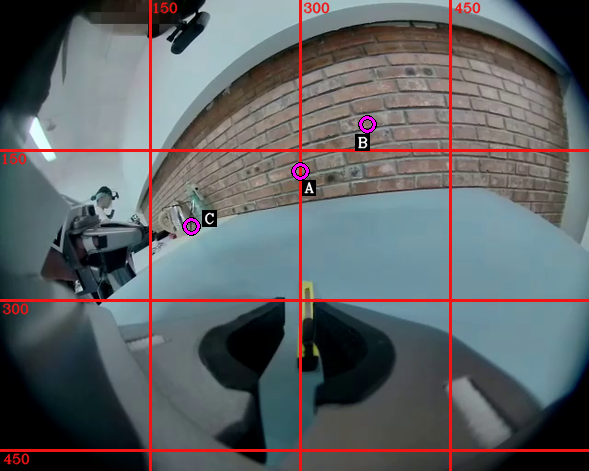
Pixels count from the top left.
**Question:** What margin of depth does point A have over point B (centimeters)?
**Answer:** 17.7

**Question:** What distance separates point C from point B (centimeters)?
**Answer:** 98.1

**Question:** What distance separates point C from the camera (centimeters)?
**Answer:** 71.1

